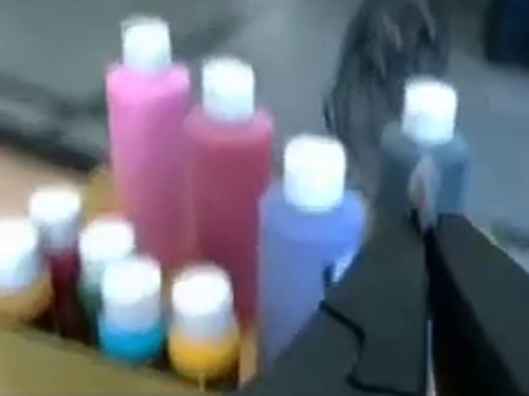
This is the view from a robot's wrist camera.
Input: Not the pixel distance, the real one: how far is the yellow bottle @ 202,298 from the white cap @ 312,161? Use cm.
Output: Around 8 centimetres.
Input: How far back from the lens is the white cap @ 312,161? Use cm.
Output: 33 centimetres, roughly.
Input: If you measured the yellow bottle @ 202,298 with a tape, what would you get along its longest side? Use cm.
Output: It measures roughly 5 centimetres.
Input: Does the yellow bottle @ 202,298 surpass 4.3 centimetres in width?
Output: no
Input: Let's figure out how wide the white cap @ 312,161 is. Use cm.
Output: It measures about 3 centimetres.
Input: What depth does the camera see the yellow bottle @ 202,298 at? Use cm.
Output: 34 centimetres, roughly.
